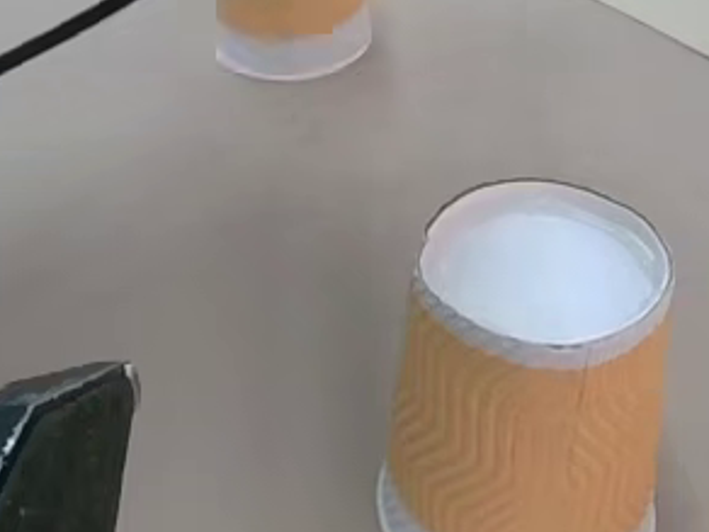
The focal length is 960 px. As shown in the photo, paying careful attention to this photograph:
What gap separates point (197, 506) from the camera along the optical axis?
9.88 inches

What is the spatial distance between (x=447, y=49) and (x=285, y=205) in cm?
13.4

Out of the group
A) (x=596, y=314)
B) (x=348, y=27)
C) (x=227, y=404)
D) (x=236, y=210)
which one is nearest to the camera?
(x=596, y=314)

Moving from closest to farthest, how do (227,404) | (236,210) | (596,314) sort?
(596,314), (227,404), (236,210)

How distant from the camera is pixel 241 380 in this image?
285 mm

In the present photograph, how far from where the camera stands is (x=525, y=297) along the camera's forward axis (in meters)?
0.192

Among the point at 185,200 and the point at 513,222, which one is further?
the point at 185,200

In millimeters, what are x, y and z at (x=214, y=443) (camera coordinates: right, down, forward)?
(-39, 50, 267)

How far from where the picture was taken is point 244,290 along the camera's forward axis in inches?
12.48

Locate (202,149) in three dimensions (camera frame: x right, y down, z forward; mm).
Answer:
(-60, -46, 384)

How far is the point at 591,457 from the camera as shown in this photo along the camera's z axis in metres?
0.199

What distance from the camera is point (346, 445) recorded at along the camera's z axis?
26.6 cm

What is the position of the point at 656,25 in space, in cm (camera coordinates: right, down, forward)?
(14.0, -11.1, 45.2)

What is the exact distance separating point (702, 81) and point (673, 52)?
0.026 meters

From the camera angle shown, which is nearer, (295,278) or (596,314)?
(596,314)

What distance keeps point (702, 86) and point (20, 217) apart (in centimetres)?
28.0

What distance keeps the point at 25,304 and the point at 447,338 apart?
0.570 ft

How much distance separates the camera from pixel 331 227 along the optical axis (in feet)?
1.125

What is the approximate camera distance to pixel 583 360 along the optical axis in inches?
7.28

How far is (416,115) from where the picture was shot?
400 millimetres

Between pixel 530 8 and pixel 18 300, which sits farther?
pixel 530 8

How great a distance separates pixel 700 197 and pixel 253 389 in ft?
0.590

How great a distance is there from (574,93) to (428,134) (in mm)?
69
